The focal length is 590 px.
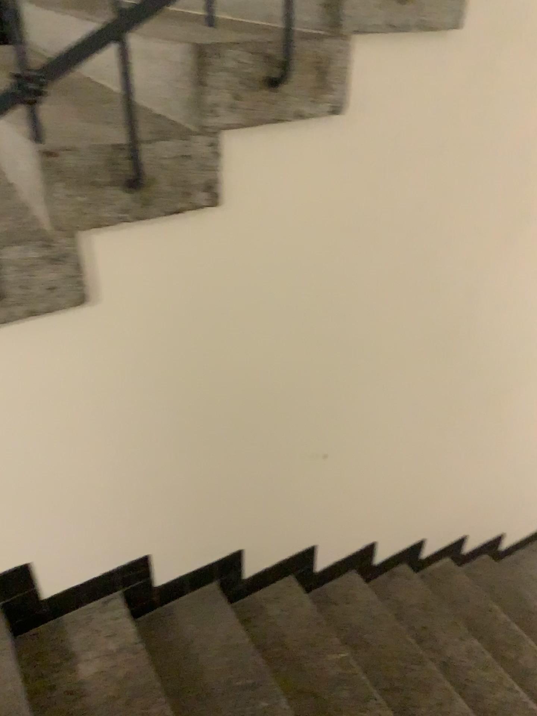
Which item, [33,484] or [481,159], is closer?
[33,484]

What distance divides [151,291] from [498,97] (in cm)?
100

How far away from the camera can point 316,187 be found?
136cm

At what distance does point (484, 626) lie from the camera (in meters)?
2.49

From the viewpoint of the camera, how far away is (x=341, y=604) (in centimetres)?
220

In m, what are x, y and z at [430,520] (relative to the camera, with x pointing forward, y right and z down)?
(2.55, 0.70, 0.73)

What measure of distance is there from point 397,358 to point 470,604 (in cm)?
140

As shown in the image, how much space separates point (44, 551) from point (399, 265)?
3.93 feet

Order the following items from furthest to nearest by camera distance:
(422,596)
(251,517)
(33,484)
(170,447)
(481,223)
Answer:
(422,596)
(251,517)
(481,223)
(170,447)
(33,484)

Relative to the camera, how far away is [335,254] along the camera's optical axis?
150cm

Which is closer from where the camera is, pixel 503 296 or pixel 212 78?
pixel 212 78

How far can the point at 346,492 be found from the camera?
6.78 ft

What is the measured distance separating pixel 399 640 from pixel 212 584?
76 cm

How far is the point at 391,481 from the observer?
7.18ft

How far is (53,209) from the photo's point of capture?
1063 millimetres

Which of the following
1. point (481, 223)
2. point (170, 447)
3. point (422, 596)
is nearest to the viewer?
point (170, 447)

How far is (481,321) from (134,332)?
122cm

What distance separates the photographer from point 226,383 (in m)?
1.53

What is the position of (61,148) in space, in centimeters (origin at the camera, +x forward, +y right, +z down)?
(108, -37, -37)

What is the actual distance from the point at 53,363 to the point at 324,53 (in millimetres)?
846

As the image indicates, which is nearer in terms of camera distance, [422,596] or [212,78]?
[212,78]

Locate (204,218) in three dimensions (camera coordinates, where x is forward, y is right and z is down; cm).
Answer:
(126, -13, -28)

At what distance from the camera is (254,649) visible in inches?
72.2
